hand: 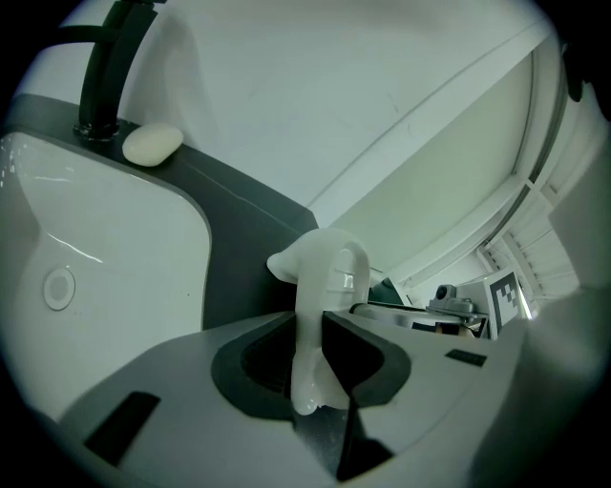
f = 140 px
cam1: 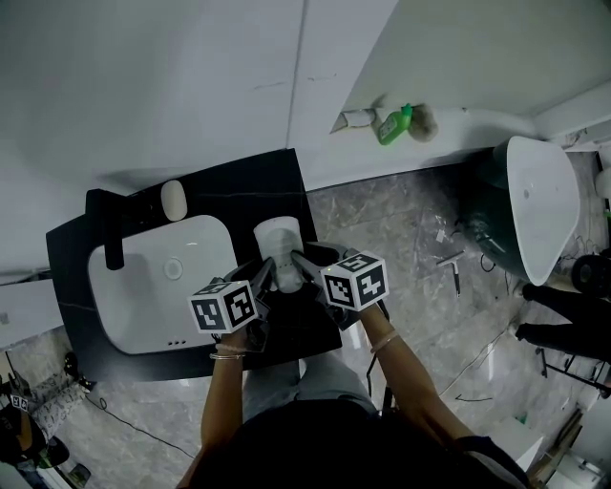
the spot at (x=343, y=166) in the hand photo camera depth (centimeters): 25
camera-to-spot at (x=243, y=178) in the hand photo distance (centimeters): 21
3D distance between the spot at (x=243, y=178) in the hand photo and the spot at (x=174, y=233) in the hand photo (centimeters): 14
